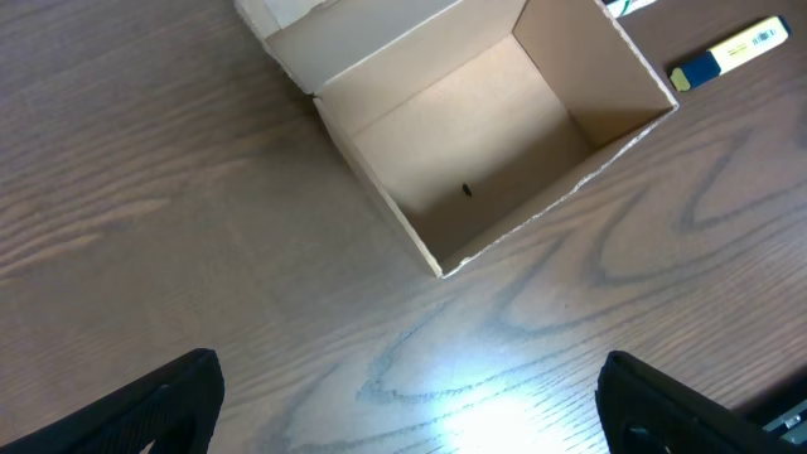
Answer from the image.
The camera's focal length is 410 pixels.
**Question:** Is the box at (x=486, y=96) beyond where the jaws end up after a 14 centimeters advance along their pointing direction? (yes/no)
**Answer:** Yes.

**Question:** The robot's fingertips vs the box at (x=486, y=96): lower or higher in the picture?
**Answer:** Lower.

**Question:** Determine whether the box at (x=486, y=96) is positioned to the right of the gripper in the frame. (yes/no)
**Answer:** Yes.

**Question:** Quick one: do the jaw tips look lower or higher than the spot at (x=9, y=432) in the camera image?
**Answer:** Higher.

